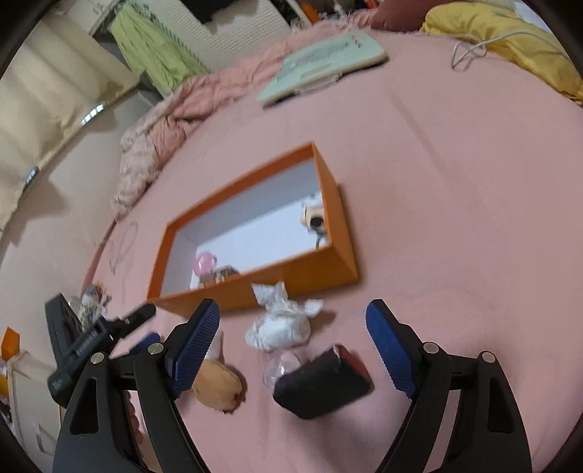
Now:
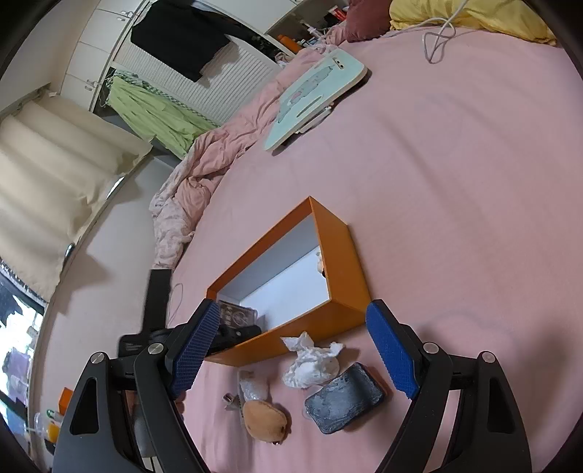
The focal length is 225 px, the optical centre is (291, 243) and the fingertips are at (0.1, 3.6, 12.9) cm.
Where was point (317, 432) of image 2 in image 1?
[276, 405]
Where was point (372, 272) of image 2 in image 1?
[362, 234]
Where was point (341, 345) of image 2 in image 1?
[320, 304]
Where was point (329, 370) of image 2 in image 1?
[301, 333]
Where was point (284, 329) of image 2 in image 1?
[256, 275]
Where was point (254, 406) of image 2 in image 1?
[206, 367]
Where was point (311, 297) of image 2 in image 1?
[290, 247]
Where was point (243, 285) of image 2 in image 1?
[204, 229]
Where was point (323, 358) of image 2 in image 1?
[300, 315]
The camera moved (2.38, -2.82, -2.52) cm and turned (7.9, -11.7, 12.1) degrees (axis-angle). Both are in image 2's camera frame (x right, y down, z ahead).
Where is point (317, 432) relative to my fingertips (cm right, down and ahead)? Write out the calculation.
Same point in image 1: (276, 405)
Lens distortion: too large to triangulate
Estimated depth: about 15.7 cm
Right of the camera: about 2.6 cm
Down from the camera: about 18.1 cm
Offset = (right, down, depth) - fingertips = (2.6, 18.1, 15.7) - (0.1, 3.6, 12.9) = (2.5, 14.5, 2.8) cm
If I closed now, would that point be between the fingertips? no
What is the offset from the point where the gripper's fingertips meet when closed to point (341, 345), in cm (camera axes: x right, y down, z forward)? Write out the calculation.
Same point in image 1: (320, 304)
Lens distortion: small
With the camera's turn undone = (320, 304) rotated by (-7.9, 11.7, -12.1) degrees = (388, 330)
Shift in x = 388 - 341 = 47 px
Pixels from centre = 388 - 291 = 97 px
Depth = (focal length * move right - pixels from centre * move ahead) / shift = (225 * 2.38 - 97 * (-2.52)) / 47 = (535.5 - (-244.44)) / 47 = 779.94 / 47 = 16.6 cm
Right of the camera: about 4.1 cm
Down from the camera: about 8.4 cm
Offset = (right, down, depth) - fingertips = (4.1, 8.4, 16.6) - (0.1, 3.6, 12.9) = (4.0, 4.8, 3.7) cm
If I closed now, would that point be between the fingertips? no
